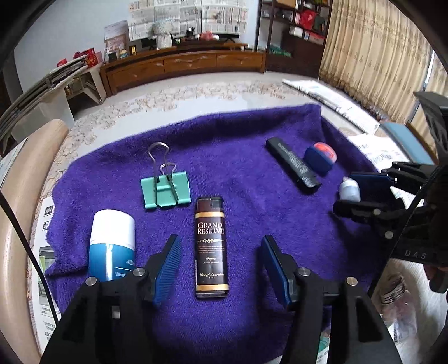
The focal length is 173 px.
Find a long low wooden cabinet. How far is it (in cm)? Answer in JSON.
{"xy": [184, 62], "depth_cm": 135.7}
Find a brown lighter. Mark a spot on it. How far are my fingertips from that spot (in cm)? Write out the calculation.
Where the fingertips would meet: pixel (221, 239), depth ~ 13.1 cm
Brown lighter: pixel (210, 249), depth ~ 11.5 cm
Forward = object depth - fingertip depth = 11.5 - 13.1 = -1.6 cm
Right of the fingertips ~ -0.7 cm
Down from the fingertips ~ 0.3 cm
Distance = sqrt(forward**2 + right**2 + down**2) = sqrt((-1.6)**2 + (-0.7)**2 + 0.3**2) = 1.8 cm
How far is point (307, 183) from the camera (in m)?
0.15
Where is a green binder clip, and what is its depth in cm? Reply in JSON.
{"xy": [166, 190], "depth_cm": 13.9}
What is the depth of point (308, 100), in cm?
31.4
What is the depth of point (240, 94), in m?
0.29
